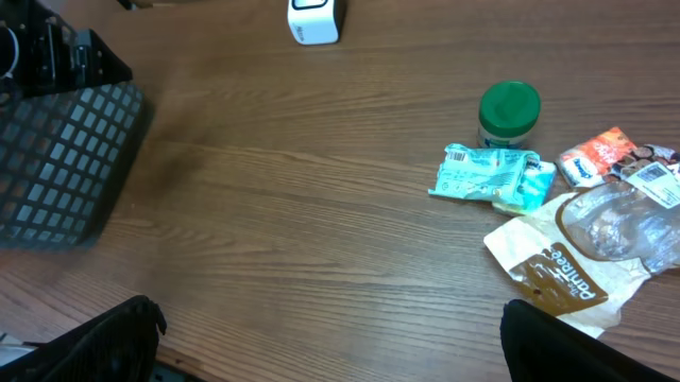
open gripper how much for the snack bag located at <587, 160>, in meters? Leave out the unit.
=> 0.044
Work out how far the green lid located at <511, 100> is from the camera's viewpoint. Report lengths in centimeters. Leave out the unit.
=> 40.0
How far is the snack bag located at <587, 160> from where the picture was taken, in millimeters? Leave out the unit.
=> 406
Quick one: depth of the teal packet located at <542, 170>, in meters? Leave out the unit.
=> 0.415
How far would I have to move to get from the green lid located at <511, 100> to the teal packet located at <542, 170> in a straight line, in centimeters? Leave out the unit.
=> 9.4
